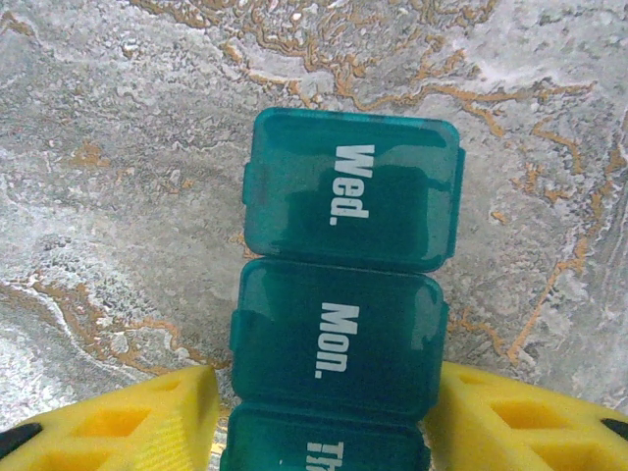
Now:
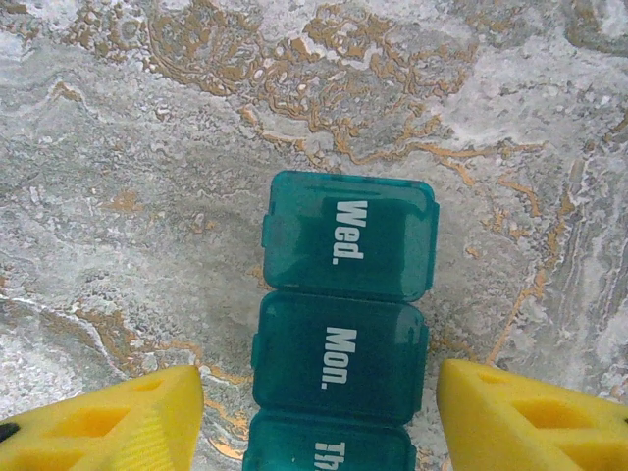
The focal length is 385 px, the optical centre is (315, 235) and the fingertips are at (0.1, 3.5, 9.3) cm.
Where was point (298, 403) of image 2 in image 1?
[287, 395]
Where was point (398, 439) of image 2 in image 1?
[409, 439]
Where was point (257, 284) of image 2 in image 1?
[243, 253]
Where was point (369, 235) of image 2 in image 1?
[376, 188]
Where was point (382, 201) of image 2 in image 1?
[393, 146]
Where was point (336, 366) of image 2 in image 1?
[333, 351]
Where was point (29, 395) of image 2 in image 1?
out of view
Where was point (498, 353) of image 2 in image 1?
[527, 337]
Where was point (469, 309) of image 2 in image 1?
[493, 285]
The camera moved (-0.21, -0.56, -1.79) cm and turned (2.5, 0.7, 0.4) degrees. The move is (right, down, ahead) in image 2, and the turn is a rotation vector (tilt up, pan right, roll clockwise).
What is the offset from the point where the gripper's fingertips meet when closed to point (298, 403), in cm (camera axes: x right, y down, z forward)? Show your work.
Same point in image 1: (287, 395)
Lens distortion: small
With the camera's turn undone = (287, 395) rotated by (-2.5, -0.7, -0.4) degrees = (283, 415)
Parallax in x = 283 - 298 = -15 px
Pixels from centre = 283 - 315 = -32 px
Depth = (focal length * move right - pixels from centre * move ahead) / parallax = (385 * (-0.21) - (-32) * (-1.79)) / (-15) = (-80.85 - 57.28) / (-15) = -138.13 / (-15) = 9.2 cm
Right of the camera = (x - centre x) * depth / focal length = (298 - 315) * 9.2 / 385 = -0.4 cm
Down from the camera = (y - centre y) * depth / focal length = (403 - 235) * 9.2 / 385 = 4.0 cm
From the fingertips = (right, down, depth) - fingertips = (-0.4, 4.0, 9.2) - (0.1, 3.5, 9.3) = (-0.5, 0.5, -0.1) cm
If I closed now, would that point be between the fingertips? yes
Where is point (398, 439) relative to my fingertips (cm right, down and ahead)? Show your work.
Same point in image 1: (409, 439)
Lens distortion: small
With the camera's turn undone = (409, 439) rotated by (-2.5, -0.7, -0.4) degrees = (408, 460)
Parallax in y = 460 - 439 = 21 px
Pixels from centre = 460 - 235 = 225 px
Depth = (focal length * move down - pixels from centre * move ahead) / parallax = (385 * (-0.56) - 225 * (-1.79)) / 21 = (-215.6 - (-402.75)) / 21 = 187.15 / 21 = 8.9 cm
Right of the camera = (x - centre x) * depth / focal length = (398 - 315) * 8.9 / 385 = 1.9 cm
Down from the camera = (y - centre y) * depth / focal length = (439 - 235) * 8.9 / 385 = 4.7 cm
From the fingertips = (right, down, depth) - fingertips = (1.9, 4.7, 8.9) - (0.1, 3.5, 9.3) = (1.8, 1.2, -0.4) cm
If I closed now, would that point be between the fingertips? yes
